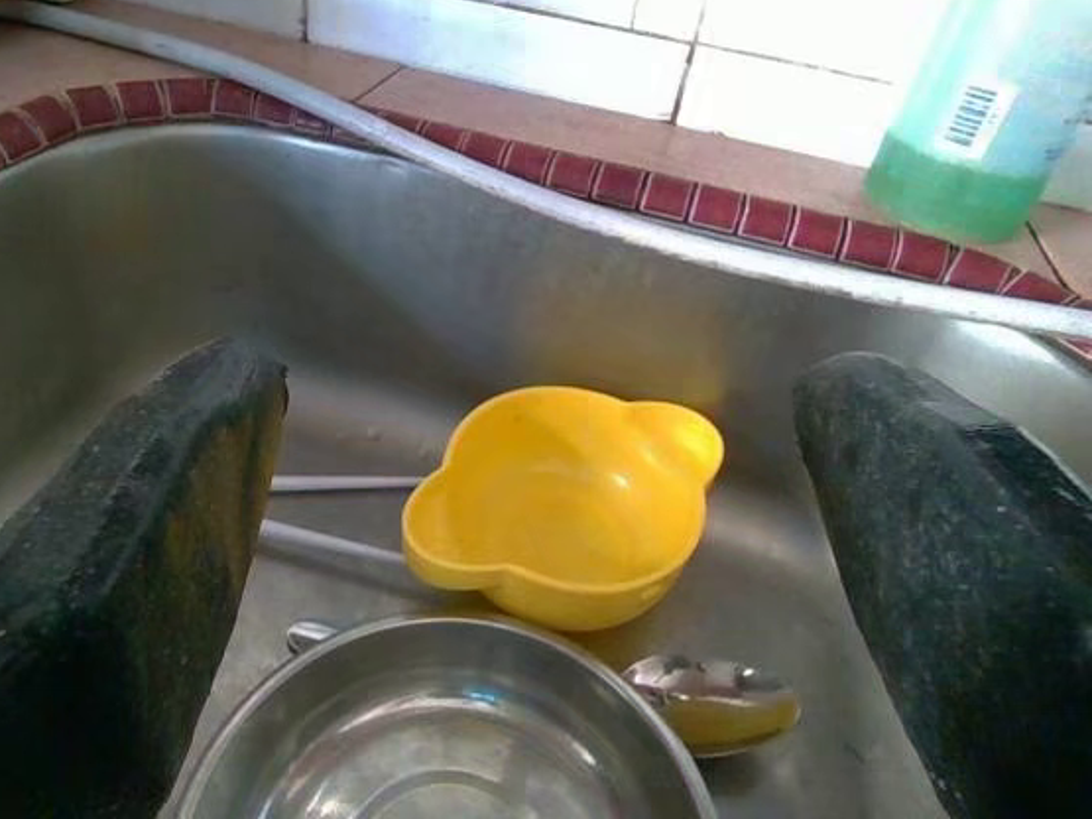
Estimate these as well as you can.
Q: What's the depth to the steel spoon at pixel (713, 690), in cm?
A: 29.4 centimetres
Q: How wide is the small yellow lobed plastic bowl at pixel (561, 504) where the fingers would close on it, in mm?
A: 106 millimetres
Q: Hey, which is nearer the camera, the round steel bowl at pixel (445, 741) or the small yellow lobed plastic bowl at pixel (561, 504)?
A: the round steel bowl
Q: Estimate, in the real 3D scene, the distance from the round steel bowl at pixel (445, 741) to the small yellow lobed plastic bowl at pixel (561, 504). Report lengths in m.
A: 0.106 metres
